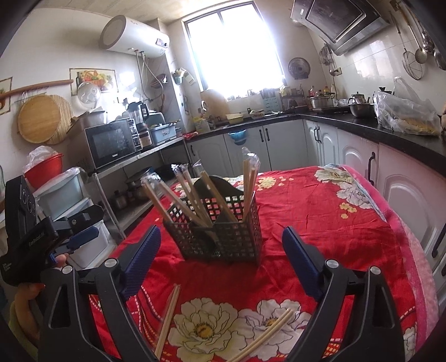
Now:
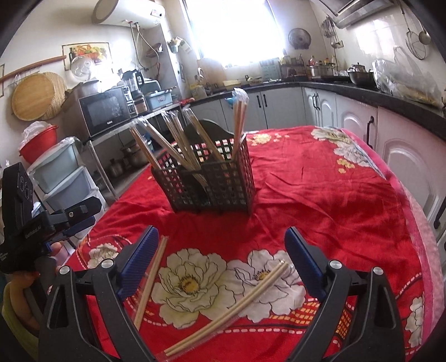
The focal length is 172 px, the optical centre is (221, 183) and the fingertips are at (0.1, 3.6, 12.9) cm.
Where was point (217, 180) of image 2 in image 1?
[228, 237]
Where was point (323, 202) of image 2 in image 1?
[326, 252]
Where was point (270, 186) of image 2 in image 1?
[276, 237]
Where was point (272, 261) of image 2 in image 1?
[279, 309]
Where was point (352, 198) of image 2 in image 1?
[353, 246]
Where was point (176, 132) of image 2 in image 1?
[186, 185]
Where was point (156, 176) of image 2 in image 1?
[168, 227]
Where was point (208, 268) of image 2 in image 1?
[221, 316]
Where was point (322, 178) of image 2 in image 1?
[325, 227]
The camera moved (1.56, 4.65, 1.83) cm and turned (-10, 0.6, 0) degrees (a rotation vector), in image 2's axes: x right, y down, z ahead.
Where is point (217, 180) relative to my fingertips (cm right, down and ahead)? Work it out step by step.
In image 1: (228, 237)
Lens distortion: too large to triangulate
Depth ~ 27.9 cm
Right of the camera = (x - centre x) * depth / focal length = (217 - 221) * 27.9 / 172 = -0.6 cm
Down from the camera = (y - centre y) * depth / focal length = (180 - 183) * 27.9 / 172 = -0.5 cm
From the fingertips = (right, down, depth) - fingertips = (-0.6, -0.5, 27.9) - (0.1, 3.6, 12.9) = (-0.7, -4.1, 15.0) cm
Would closing now pinch that exact spot? no
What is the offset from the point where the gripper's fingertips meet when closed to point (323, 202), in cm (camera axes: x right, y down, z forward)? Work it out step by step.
In image 1: (326, 252)
Lens distortion: too large to triangulate
Depth ~ 24.2 cm
Right of the camera ~ 16.5 cm
Down from the camera ~ 3.1 cm
From the fingertips = (right, down, depth) - fingertips = (16.5, 3.1, 24.2) - (0.1, 3.6, 12.9) = (16.4, -0.5, 11.3) cm
Would closing now pinch that exact spot? no
